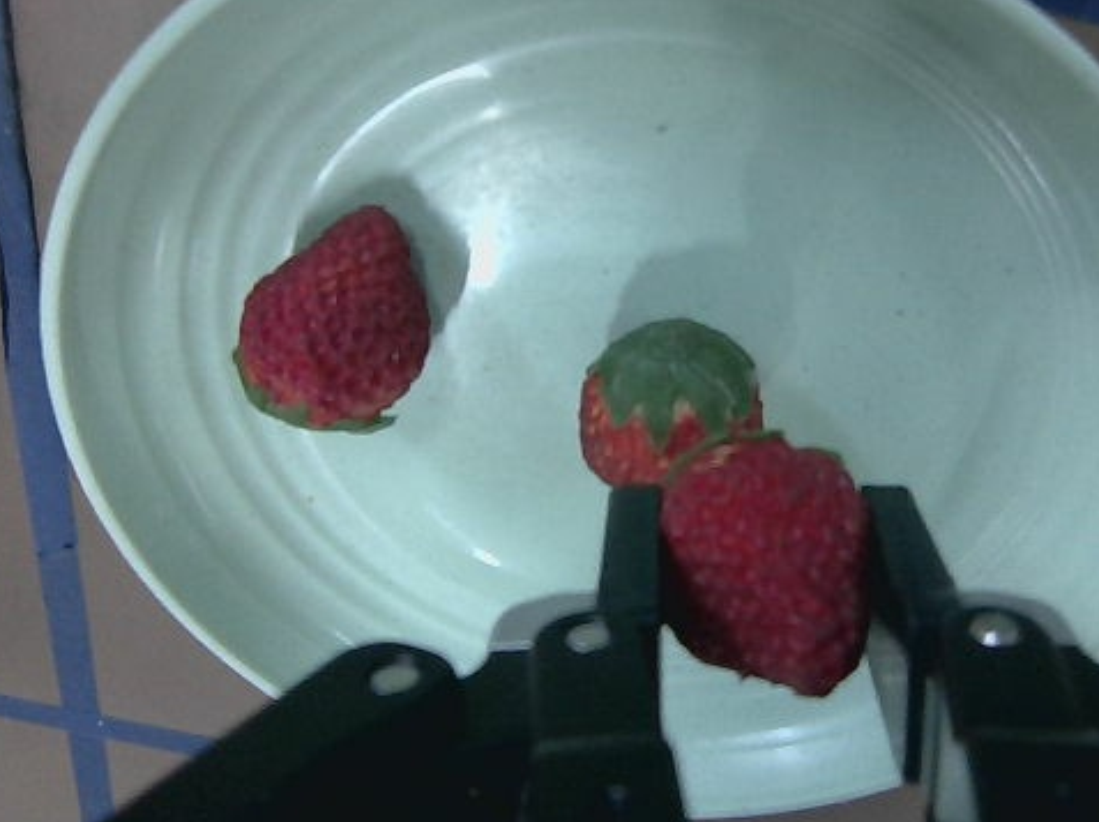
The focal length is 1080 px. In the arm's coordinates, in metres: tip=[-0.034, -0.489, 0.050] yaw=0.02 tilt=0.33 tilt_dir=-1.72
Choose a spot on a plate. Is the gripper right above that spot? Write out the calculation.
Plate: pixel (634, 93)
Spot straight below the gripper: (766, 382)
Offset right in the picture ~ -0.021 m
Offset up in the picture ~ 0.055 m
Picture right, in the arm's axes = (cos(yaw), sin(yaw)) = (cos(0.02), sin(0.02)) = (1.000, 0.020)
Picture up, in the arm's axes = (-sin(yaw), cos(yaw)) = (-0.020, 1.000)
Move = offset right * picture right + offset up * picture up = -0.021 * (1.000, 0.020) + 0.055 * (-0.020, 1.000) = (-0.022, 0.055) m
Target = tip + move = (-0.034, -0.489) + (-0.022, 0.055) = (-0.056, -0.434) m
Length of the move = sqrt((-0.022)**2 + 0.055**2) = 0.059 m
Lined up (within 0.02 m)? 0.059 >= 0.02, so no
